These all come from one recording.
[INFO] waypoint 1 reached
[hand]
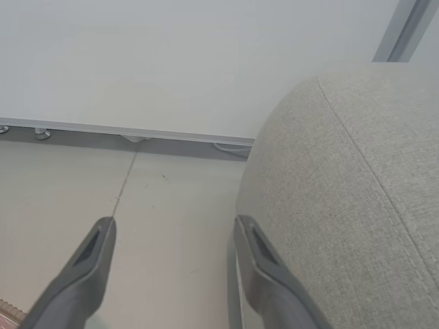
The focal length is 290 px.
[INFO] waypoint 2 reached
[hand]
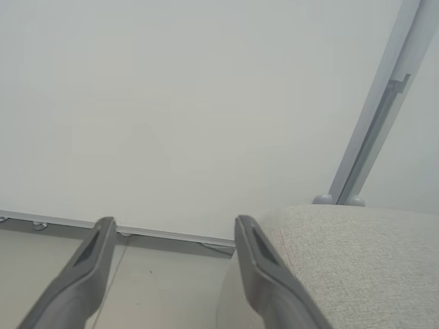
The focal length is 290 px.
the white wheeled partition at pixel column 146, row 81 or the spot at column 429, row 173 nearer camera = the white wheeled partition at pixel column 146, row 81
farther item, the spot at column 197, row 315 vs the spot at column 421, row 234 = the spot at column 197, row 315
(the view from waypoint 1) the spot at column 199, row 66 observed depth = 622 mm
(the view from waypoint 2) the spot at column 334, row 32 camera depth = 590 mm
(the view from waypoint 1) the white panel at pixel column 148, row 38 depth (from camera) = 580 mm
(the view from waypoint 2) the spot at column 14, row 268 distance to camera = 615 mm
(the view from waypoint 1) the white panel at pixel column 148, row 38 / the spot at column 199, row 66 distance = 114 mm
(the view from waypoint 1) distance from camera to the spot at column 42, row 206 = 562 mm
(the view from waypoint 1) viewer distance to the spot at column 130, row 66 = 609 mm
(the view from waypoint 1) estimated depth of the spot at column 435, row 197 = 176 mm
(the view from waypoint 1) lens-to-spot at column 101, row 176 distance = 666 mm
